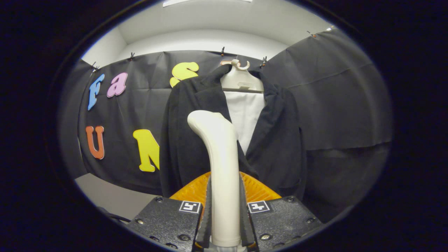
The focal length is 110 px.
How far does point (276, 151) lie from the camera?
27.7 cm

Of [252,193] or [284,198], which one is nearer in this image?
[284,198]

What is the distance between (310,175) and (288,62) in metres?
0.78

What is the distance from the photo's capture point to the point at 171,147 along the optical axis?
263 mm

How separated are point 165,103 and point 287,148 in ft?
2.17

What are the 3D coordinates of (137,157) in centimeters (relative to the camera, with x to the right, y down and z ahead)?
(-57.4, 22.0, 51.6)

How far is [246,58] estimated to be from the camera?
77.8cm

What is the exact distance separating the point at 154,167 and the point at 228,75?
692 millimetres

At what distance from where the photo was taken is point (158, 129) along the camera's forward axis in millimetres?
565

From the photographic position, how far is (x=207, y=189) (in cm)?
9.0

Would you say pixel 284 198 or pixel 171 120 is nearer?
pixel 284 198

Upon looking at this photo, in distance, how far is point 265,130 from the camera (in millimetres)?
273

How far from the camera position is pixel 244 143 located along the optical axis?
0.28 meters

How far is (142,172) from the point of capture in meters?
0.52

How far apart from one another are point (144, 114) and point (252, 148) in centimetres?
64.6

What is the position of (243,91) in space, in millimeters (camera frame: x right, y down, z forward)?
(48, -121, 312)

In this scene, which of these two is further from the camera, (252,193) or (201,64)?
(201,64)
